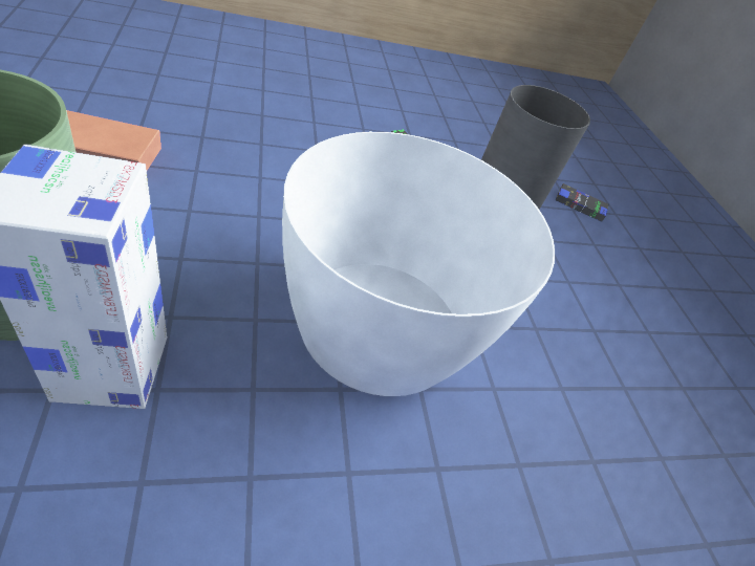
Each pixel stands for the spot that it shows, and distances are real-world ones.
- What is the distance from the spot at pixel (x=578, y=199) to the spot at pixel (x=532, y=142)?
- ~15.4 cm
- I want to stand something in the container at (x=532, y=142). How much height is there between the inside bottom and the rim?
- ~11.0 cm
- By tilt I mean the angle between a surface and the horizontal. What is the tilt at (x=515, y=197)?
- ~88°
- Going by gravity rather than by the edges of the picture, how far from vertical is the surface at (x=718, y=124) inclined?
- ~0°
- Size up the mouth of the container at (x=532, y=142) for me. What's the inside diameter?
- ~7.5 cm
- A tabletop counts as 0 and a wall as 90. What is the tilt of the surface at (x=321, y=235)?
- ~77°
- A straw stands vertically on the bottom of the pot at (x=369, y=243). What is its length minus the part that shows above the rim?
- ~11.4 cm
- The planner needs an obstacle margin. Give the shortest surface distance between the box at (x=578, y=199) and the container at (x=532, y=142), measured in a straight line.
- ~4.0 cm
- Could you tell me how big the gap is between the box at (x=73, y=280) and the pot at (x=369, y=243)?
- ~6.9 cm
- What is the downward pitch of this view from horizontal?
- ~45°
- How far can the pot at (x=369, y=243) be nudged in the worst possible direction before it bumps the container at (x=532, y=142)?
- ~10.9 cm
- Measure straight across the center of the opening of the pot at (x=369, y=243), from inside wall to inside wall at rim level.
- ~16.8 cm
